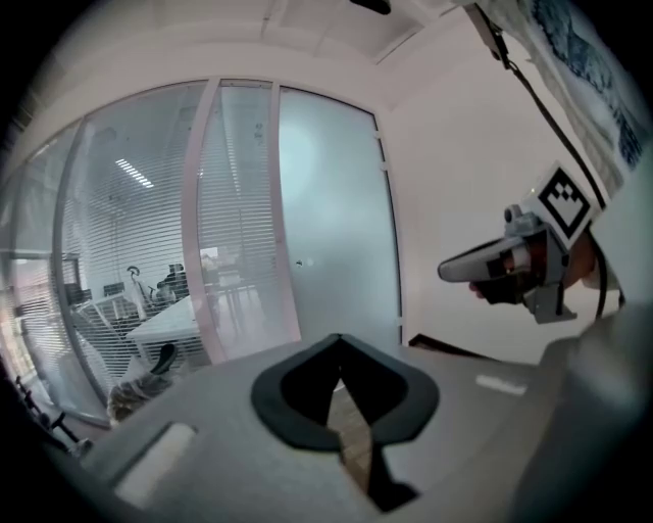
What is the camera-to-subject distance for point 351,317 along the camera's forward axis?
93.4 cm

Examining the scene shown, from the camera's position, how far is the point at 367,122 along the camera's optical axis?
1.011m

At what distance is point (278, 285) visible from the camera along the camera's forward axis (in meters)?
0.714

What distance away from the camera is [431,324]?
3.771 ft

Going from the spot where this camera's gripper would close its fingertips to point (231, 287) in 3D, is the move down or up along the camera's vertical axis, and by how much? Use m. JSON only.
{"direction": "down", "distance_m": 0.077}

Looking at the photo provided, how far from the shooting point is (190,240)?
20.12 inches

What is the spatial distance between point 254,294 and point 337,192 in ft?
2.385

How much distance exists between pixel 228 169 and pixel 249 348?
2.865ft

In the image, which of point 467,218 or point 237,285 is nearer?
point 237,285

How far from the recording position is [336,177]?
88.5 cm

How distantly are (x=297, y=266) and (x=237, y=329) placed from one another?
42.8 centimetres

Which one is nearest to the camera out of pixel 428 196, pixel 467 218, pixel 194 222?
pixel 194 222

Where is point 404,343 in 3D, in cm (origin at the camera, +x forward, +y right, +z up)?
(116.2, 62.2, -74.1)

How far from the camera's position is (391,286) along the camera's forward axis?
108.7 centimetres

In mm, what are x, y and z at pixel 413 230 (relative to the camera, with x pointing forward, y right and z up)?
(1167, 665, 230)

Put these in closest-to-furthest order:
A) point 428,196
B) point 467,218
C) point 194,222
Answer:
point 194,222 < point 467,218 < point 428,196

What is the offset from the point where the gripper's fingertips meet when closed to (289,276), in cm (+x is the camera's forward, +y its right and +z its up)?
(63.2, -22.3, -3.6)

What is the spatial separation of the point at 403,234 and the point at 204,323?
1334mm

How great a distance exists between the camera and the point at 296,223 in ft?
2.564

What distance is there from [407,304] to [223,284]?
126.2cm

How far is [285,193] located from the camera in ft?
2.465

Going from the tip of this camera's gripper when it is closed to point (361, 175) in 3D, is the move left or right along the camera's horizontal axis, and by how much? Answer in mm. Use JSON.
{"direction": "right", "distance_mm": 191}

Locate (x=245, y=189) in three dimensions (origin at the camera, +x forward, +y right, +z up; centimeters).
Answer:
(63.4, -41.2, 32.6)

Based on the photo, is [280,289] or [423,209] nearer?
[280,289]

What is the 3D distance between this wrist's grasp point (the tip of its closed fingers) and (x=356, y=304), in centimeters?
88.6

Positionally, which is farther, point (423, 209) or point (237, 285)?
point (423, 209)

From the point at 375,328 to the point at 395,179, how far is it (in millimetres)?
1160
